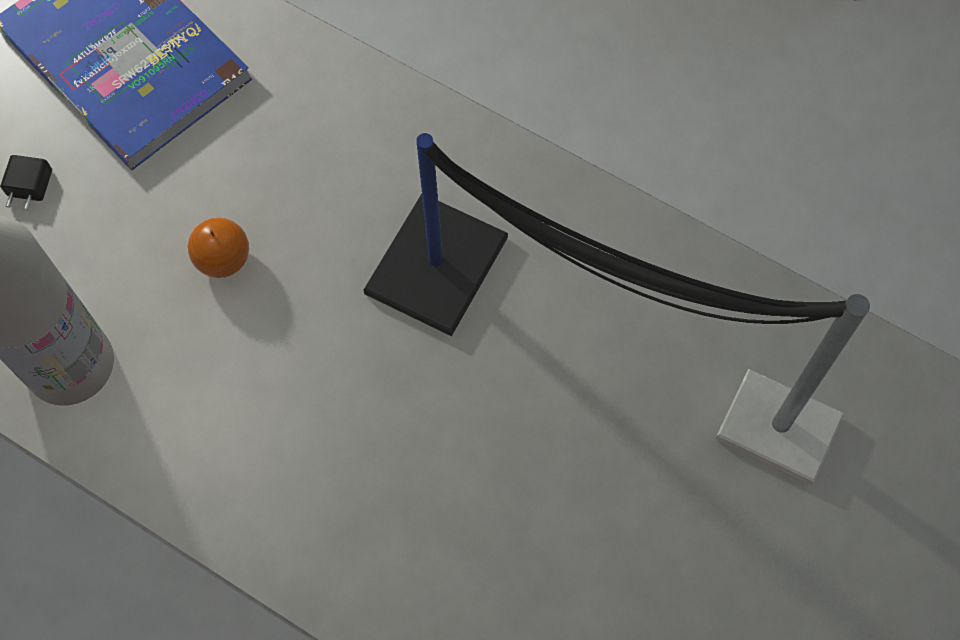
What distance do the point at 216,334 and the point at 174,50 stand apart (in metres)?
0.323

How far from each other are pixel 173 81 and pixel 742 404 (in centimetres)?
67.3

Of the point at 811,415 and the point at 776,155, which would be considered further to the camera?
the point at 776,155

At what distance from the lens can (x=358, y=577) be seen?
4.005 ft

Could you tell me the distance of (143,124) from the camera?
4.523ft

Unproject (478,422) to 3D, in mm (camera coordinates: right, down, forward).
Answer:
(-1, 98, 1276)

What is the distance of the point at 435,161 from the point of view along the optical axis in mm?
1118

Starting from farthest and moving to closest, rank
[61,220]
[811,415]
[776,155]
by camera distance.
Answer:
[776,155], [61,220], [811,415]

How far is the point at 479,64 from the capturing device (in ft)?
7.120

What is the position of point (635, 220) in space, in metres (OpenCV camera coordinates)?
(0.158, -0.101, 1.357)

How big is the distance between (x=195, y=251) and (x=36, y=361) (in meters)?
0.195

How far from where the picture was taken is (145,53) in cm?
141.2

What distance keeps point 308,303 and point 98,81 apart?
33.6 cm

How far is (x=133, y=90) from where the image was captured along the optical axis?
4.575 ft

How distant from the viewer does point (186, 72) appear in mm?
1402

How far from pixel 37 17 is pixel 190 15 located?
0.540 ft

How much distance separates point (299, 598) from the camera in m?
1.214

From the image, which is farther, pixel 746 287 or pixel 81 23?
pixel 81 23

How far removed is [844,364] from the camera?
1295mm

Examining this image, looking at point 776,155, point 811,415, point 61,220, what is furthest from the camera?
point 776,155

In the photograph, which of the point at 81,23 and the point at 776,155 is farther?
the point at 776,155

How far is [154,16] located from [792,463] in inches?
31.91

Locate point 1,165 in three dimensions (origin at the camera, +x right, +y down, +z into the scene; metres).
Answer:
(-0.499, -0.161, 1.388)
